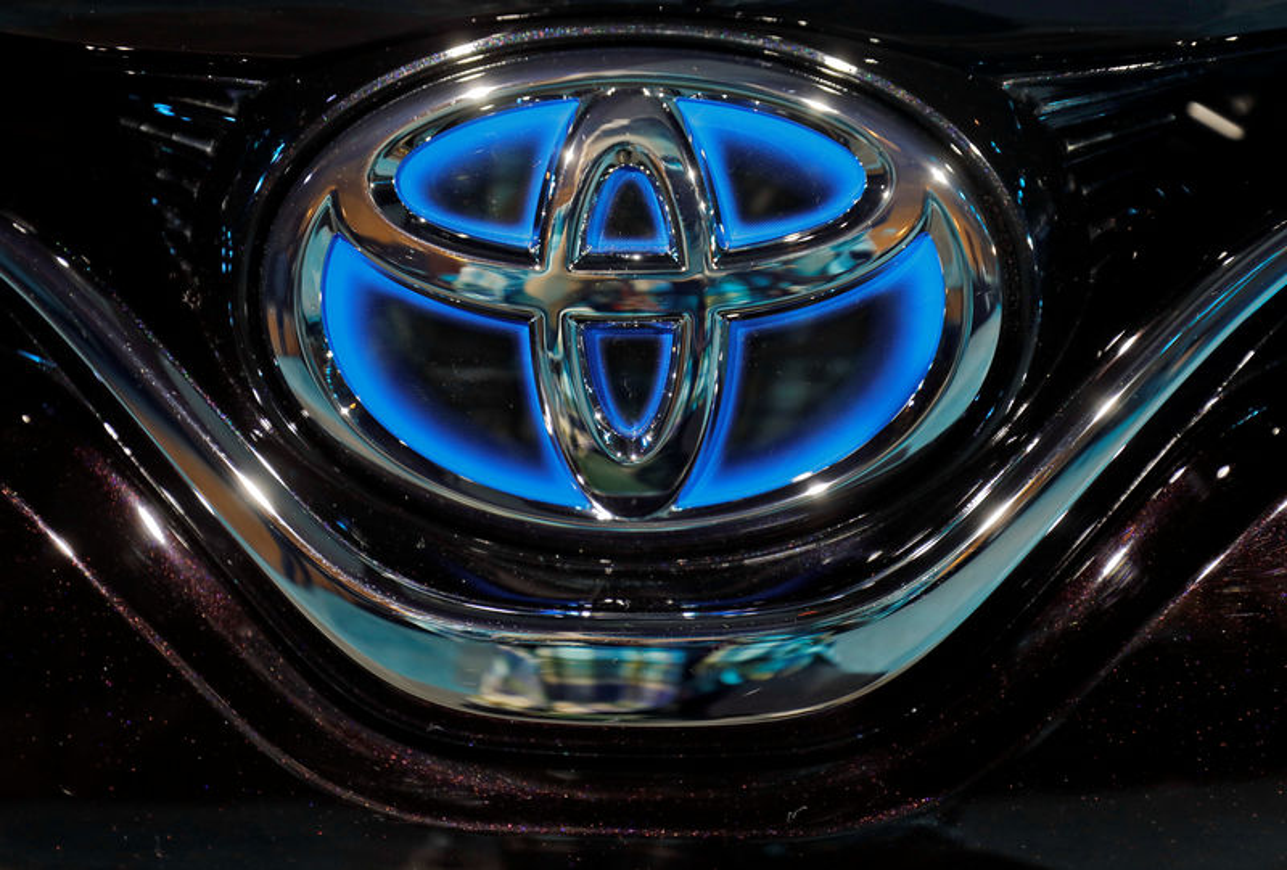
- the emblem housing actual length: 15 cm
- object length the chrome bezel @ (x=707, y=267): 15 cm
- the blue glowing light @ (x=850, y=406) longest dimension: 7 cm
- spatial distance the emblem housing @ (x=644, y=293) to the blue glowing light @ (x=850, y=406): 5 cm
